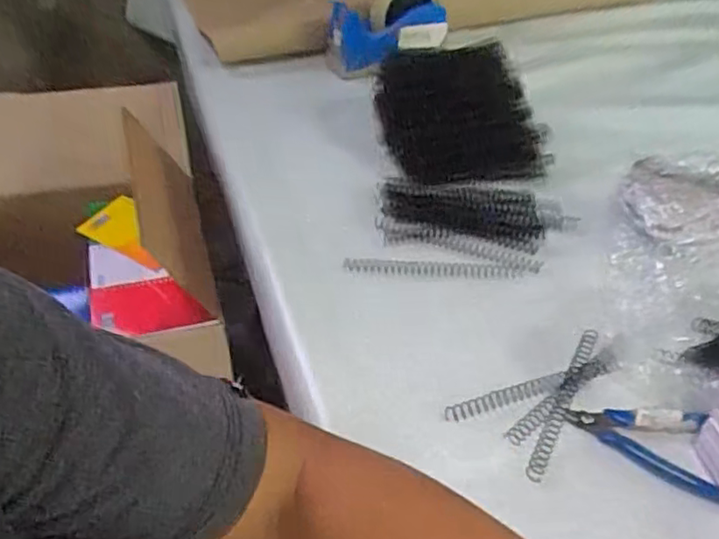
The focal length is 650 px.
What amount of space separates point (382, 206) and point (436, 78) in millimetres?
176

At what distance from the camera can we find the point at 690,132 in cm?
81.9

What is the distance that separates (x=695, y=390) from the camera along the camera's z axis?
19.33 inches

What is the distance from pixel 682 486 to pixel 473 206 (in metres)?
0.312

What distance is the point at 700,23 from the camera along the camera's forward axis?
3.307 ft

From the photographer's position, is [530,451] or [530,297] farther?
[530,297]

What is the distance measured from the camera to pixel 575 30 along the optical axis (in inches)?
39.62

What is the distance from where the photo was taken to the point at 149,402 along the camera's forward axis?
0.851ft

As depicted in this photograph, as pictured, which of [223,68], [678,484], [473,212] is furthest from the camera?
[223,68]

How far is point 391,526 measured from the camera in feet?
0.914

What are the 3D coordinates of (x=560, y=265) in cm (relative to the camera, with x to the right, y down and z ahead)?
(19.0, -0.4, 61.2)

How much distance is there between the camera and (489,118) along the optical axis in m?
0.729

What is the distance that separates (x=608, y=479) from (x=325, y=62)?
2.082 ft

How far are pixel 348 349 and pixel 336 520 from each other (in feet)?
0.900

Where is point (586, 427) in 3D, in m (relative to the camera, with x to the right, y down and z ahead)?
(0.170, 0.118, 0.487)

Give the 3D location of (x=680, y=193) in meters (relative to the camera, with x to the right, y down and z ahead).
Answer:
(0.306, -0.072, 0.621)

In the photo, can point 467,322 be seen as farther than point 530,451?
Yes

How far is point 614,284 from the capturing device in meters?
0.562

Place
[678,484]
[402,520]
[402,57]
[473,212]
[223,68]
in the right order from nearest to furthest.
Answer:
1. [402,520]
2. [678,484]
3. [473,212]
4. [402,57]
5. [223,68]

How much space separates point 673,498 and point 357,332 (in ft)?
0.883

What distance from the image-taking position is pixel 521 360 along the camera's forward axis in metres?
0.519

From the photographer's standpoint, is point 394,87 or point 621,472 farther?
point 394,87

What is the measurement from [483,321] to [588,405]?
108 mm
